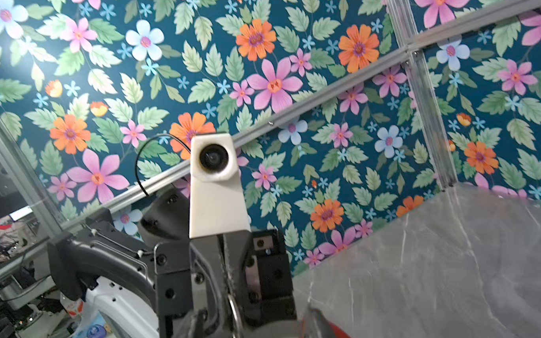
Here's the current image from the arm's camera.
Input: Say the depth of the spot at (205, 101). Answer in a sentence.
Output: From the viewpoint of this photo, the spot at (205, 101) is 0.682 m away.
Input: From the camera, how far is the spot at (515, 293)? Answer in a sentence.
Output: The spot at (515, 293) has a depth from the camera of 0.470 m.
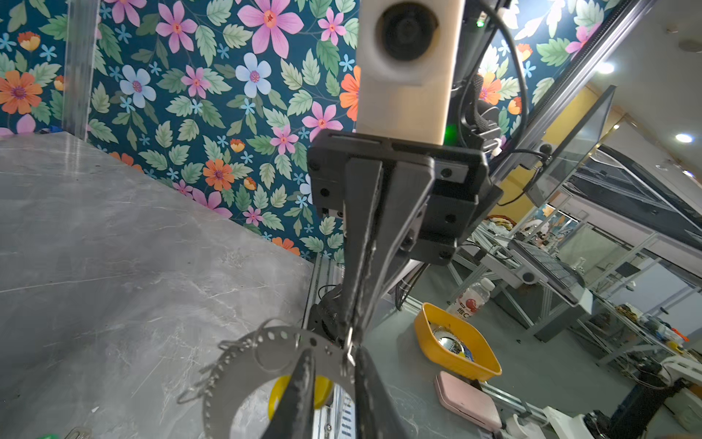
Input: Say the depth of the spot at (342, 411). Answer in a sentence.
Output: From the viewpoint of this photo, the spot at (342, 411) is 0.421 m away.
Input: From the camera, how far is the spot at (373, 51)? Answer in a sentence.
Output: The spot at (373, 51) has a depth from the camera of 0.097 m.
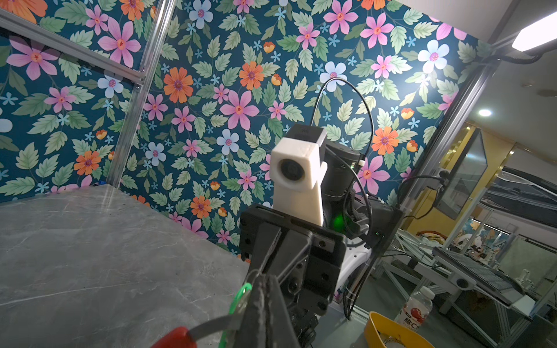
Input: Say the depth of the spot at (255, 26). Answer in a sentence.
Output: From the viewpoint of this photo, the spot at (255, 26) is 0.657 m away.
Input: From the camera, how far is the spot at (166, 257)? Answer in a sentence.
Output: The spot at (166, 257) has a depth from the camera of 0.564 m.
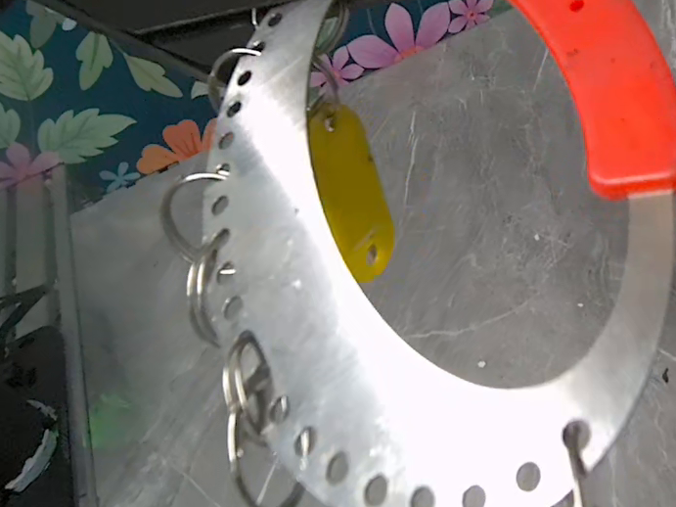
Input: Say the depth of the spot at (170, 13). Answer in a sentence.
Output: From the viewpoint of this photo, the spot at (170, 13) is 0.171 m away.
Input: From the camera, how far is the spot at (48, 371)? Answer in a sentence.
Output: The spot at (48, 371) has a depth from the camera of 0.553 m.
